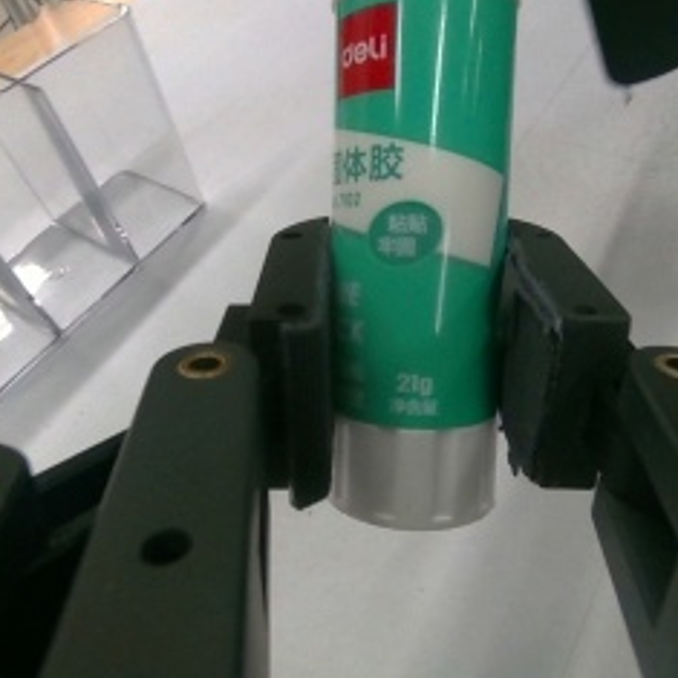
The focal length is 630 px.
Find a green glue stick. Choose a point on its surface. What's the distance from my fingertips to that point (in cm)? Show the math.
Where the fingertips would meet: pixel (394, 305), depth ≈ 10.8 cm
Green glue stick: pixel (422, 36), depth ≈ 9.1 cm
Forward = object depth - fingertip depth = 9.1 - 10.8 = -1.7 cm
Right of the fingertips ≈ 0.3 cm
Down from the fingertips ≈ -3.9 cm
Total distance = √(forward² + right² + down²) = √((-1.7)² + 0.3² + (-3.9)²) = 4.3 cm
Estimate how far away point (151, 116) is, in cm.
23.2
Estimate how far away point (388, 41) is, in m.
0.093
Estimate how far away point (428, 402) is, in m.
0.098
